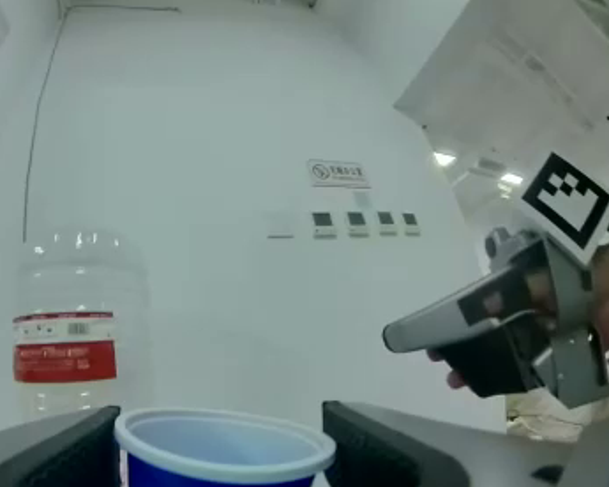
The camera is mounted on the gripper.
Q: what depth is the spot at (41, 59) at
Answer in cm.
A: Close to 75.2 centimeters.
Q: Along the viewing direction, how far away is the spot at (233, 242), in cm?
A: Roughly 76.9 centimeters.
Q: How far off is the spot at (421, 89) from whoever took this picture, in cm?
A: The camera is 138.2 centimeters from the spot at (421, 89).
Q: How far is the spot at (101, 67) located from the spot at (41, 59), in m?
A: They're about 0.371 meters apart.
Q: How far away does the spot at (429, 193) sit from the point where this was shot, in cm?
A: Roughly 124.9 centimeters.
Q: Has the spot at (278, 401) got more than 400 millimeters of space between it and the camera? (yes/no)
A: Yes.
